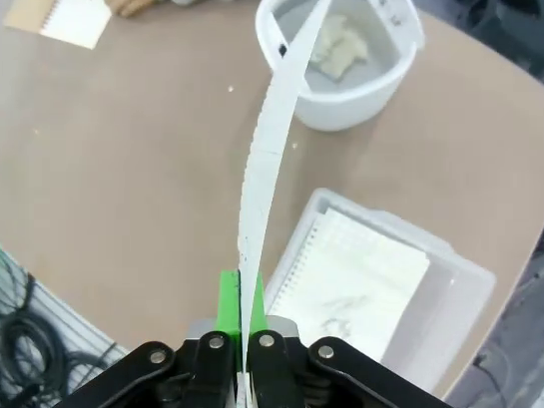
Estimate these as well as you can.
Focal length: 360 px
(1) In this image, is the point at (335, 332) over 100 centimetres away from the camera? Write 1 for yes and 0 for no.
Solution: 0
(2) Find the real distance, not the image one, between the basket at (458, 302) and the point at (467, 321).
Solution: That's roughly 3.7 centimetres.
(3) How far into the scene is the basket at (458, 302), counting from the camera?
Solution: Approximately 36.0 centimetres.
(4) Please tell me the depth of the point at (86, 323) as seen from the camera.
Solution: Its depth is about 62.5 centimetres.
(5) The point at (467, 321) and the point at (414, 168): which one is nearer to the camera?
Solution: I'd say the point at (467, 321).
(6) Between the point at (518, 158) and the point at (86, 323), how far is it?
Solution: Roughly 77.8 centimetres.
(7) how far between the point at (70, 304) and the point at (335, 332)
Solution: The distance is about 38.8 centimetres.
